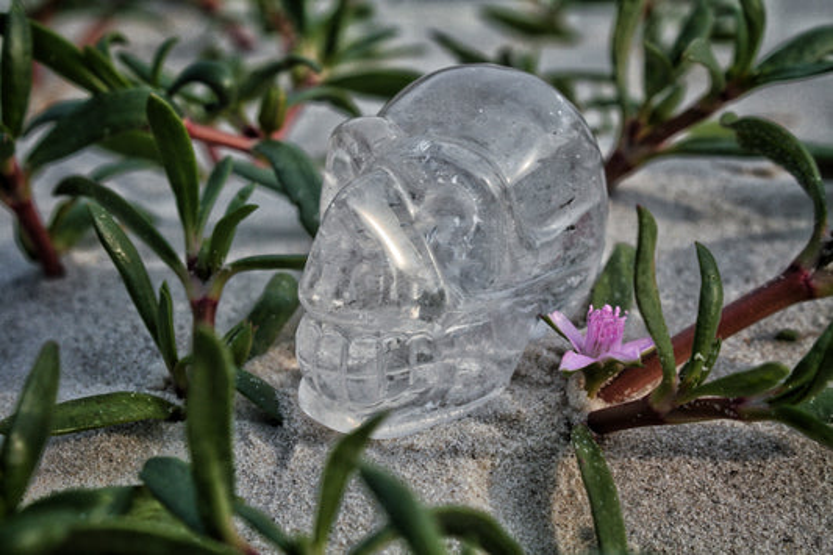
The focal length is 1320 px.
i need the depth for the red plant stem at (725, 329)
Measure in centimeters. Looks like 17.6 cm.
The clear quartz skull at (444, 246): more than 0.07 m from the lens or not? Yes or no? Yes
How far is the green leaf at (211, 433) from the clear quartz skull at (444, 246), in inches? I'd say 1.7 in.
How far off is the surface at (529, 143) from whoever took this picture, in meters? About 0.167 m.
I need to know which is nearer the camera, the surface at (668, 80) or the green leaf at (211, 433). The closer one is the green leaf at (211, 433).
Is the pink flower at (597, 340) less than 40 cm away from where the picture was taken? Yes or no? Yes
